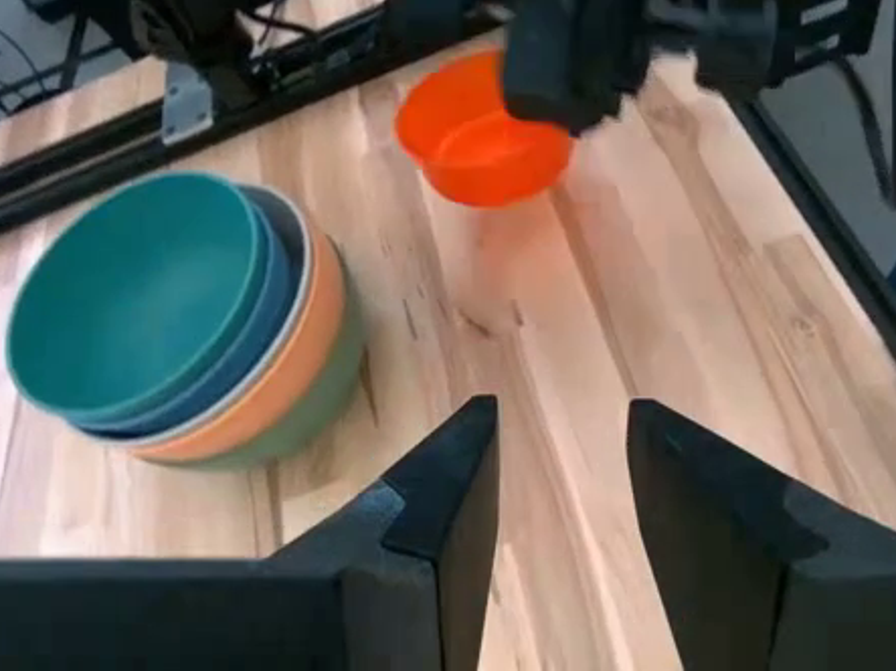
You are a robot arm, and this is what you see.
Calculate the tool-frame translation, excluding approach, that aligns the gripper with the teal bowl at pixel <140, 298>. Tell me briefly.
Shift 9.2 inches to the left and 2.7 inches down.

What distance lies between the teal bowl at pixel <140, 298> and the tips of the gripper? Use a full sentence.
The separation between the fingertips and the teal bowl at pixel <140, 298> measures 14.4 inches.

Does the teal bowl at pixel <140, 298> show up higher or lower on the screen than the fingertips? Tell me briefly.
The teal bowl at pixel <140, 298> is higher in the picture.

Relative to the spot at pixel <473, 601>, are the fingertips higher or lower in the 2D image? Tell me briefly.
In the 2D image, the fingertips appear higher than the spot at pixel <473, 601>.

